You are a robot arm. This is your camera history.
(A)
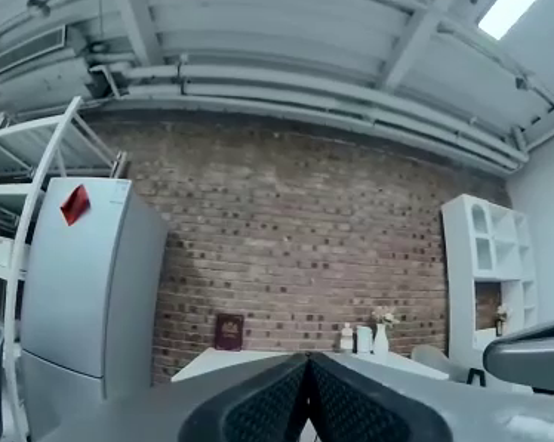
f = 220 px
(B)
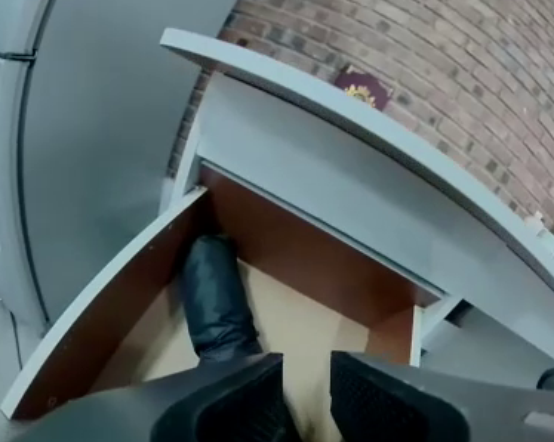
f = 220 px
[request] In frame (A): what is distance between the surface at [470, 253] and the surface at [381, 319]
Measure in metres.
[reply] About 0.83 m.
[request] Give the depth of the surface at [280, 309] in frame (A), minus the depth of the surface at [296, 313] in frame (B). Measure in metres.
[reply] 1.07 m.
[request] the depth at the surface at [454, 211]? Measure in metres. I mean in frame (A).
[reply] About 1.45 m.
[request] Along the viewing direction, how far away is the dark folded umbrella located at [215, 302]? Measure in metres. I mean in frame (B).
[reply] About 0.21 m.
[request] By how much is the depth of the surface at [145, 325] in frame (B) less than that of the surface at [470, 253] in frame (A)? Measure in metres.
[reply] 1.00 m.
